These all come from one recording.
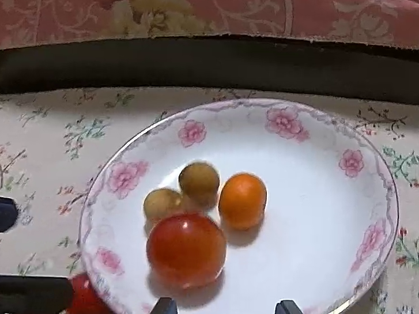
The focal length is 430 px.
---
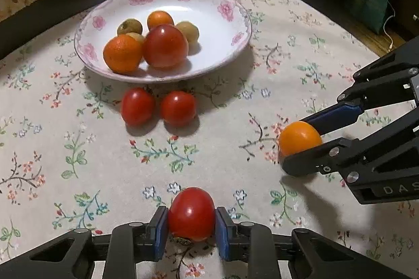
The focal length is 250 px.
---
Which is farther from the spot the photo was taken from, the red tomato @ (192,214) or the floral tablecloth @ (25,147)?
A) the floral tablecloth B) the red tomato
A
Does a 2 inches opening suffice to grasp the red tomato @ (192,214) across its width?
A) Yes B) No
A
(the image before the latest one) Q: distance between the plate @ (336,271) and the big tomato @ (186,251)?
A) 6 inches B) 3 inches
B
